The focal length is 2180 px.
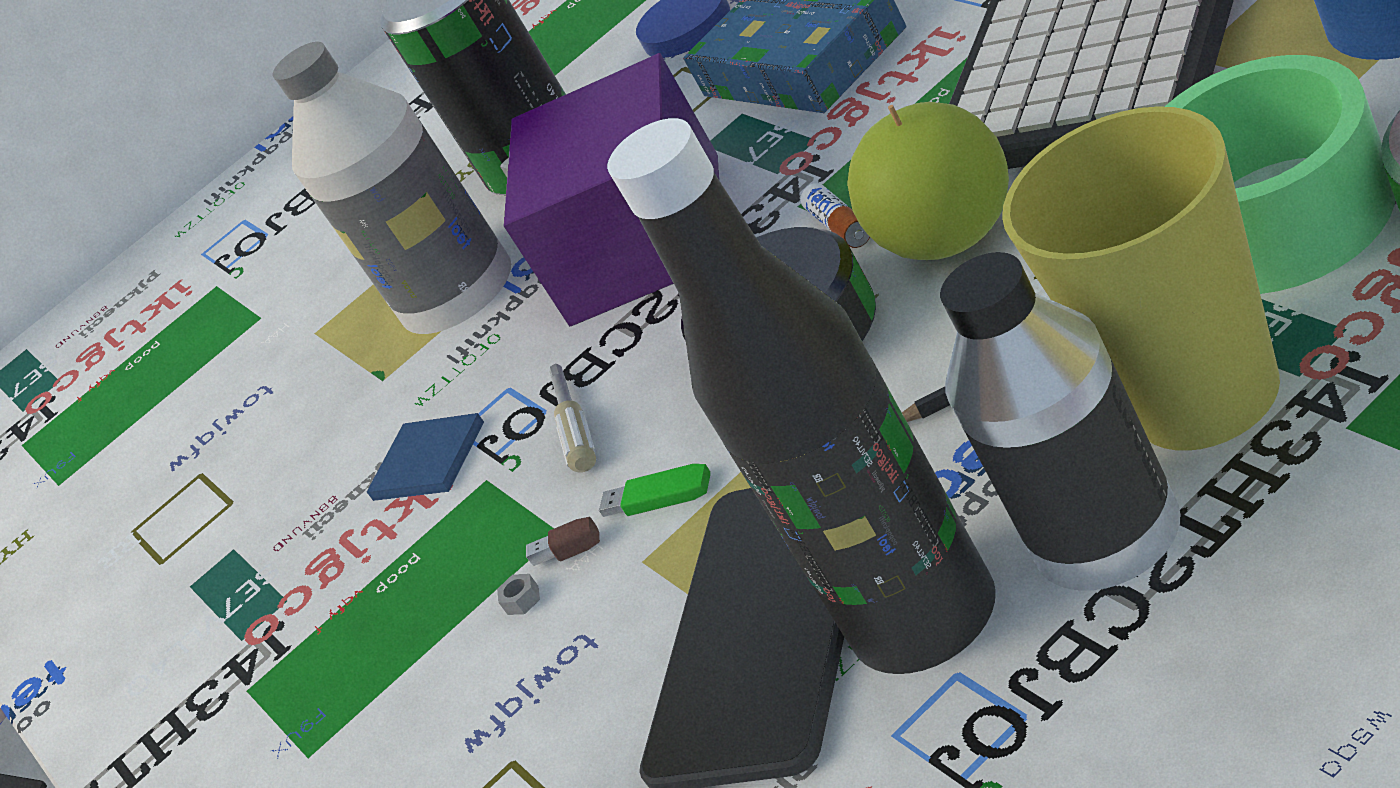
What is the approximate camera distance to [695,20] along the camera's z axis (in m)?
1.251

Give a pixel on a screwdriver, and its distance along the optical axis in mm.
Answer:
(571, 426), 1003 mm

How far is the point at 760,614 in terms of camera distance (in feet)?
2.819

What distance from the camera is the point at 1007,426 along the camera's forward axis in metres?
0.750

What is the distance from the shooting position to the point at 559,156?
1078 mm

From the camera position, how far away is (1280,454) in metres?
0.806

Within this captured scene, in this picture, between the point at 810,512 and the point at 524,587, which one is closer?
the point at 810,512

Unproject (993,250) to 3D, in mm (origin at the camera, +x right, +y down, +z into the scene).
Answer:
(132, -64, 979)

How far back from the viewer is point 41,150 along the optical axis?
4.445ft

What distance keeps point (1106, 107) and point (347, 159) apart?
37.2 centimetres

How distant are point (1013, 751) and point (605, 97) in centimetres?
46.6

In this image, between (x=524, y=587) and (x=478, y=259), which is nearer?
(x=524, y=587)

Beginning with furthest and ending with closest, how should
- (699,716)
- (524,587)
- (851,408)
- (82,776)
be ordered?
1. (82,776)
2. (524,587)
3. (699,716)
4. (851,408)

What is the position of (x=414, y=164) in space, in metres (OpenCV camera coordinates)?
(-0.144, -0.116, 1.101)

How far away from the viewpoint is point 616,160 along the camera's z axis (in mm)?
705

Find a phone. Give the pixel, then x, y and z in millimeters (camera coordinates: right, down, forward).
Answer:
(744,661), at (17, 104, 843)

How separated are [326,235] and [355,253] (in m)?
0.167

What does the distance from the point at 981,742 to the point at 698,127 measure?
1.497 feet

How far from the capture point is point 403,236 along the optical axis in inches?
43.73
